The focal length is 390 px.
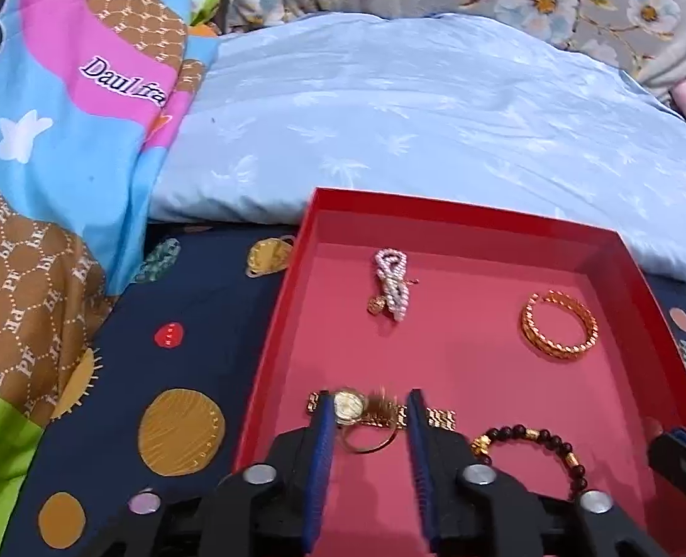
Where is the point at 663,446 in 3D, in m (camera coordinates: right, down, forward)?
(0.143, 0.074, 0.117)

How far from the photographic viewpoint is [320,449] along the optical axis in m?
0.086

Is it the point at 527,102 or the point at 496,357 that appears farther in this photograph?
the point at 527,102

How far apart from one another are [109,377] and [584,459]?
29.2cm

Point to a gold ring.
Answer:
(370, 439)

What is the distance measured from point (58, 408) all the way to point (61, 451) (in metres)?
0.032

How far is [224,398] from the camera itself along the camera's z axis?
0.662ft

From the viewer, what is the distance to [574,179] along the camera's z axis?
333 mm

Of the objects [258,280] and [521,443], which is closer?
[521,443]

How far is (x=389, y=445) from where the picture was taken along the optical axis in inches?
7.25

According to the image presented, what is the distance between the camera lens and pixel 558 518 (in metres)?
0.057

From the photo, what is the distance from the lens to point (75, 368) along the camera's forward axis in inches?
8.38

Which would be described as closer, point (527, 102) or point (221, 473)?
point (221, 473)

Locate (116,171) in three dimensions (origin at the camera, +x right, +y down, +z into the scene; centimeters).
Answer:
(-18.5, -8.8, 26.8)

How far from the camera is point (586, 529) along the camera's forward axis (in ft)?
0.158

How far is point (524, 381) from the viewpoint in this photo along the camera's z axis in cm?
21.2

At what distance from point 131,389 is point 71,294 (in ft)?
0.266

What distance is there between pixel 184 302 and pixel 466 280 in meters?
0.201
